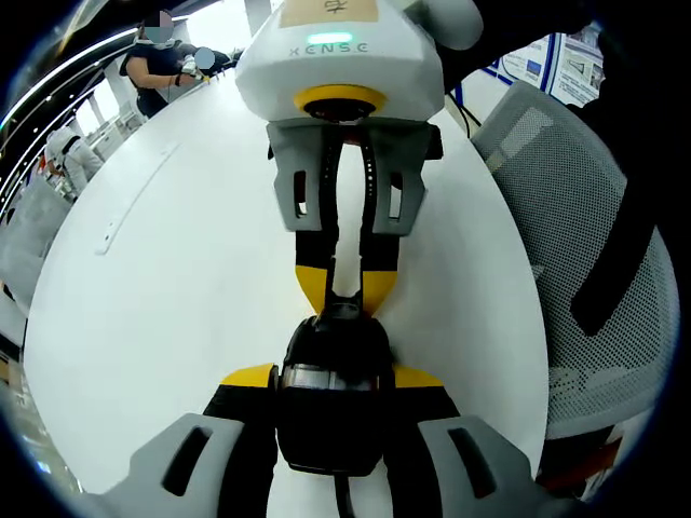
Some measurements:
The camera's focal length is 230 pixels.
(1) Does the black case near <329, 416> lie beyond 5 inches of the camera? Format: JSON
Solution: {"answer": false}
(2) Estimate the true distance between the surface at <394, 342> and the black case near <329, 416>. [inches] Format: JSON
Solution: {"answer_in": 4.2}
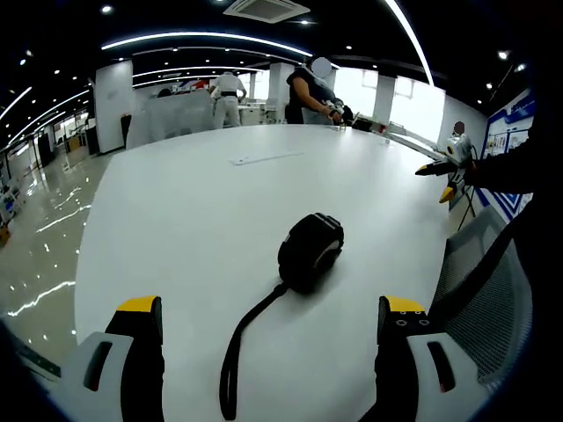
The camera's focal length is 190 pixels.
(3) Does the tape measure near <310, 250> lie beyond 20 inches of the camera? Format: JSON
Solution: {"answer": false}
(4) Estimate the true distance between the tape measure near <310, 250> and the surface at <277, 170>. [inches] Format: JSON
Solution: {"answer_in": 15.4}
